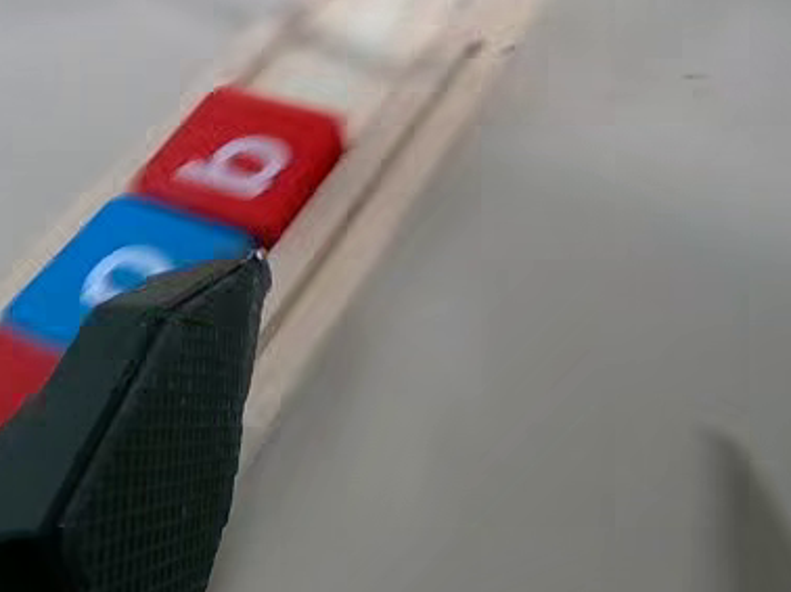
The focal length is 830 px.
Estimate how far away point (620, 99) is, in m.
0.17
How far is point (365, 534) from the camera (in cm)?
11.5
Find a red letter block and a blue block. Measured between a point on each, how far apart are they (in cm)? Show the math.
Red letter block: at (245, 157), depth ≈ 15.3 cm
Blue block: at (134, 237), depth ≈ 14.1 cm
Difference in the image plane ≈ 2.1 cm
Depth difference = 15.3 − 14.1 = 1.2 cm
Total distance = √(difference in the image plane² + depth difference²) = √(2.1² + 1.2²) = 2.4 cm
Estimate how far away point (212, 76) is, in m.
0.18
